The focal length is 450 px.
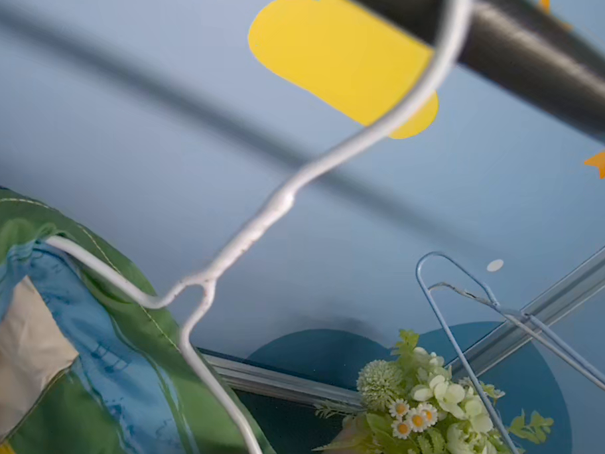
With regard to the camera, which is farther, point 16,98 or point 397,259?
point 397,259

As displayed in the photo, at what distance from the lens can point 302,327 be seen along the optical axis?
0.777 meters

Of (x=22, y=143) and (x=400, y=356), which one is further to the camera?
(x=400, y=356)

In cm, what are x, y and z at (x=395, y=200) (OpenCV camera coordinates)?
(11.2, -3.1, 64.7)

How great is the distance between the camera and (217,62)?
1.435 feet

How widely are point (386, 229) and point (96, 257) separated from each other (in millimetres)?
554

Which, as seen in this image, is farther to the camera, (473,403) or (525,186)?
(525,186)

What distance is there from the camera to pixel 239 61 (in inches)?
17.50

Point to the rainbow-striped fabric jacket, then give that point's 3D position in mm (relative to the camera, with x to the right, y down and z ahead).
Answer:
[95,419], at (-80, 71, 159)

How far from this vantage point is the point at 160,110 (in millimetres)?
446

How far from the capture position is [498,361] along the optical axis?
904 millimetres

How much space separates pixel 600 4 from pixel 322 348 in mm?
550

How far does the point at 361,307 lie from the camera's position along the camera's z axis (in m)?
0.788

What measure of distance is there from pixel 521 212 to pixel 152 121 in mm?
535

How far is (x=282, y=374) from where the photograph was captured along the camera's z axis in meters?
0.806

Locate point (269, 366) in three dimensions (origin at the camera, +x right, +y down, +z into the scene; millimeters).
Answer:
(-65, 242, 830)

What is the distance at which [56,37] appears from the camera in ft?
1.195

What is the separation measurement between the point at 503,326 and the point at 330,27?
647mm
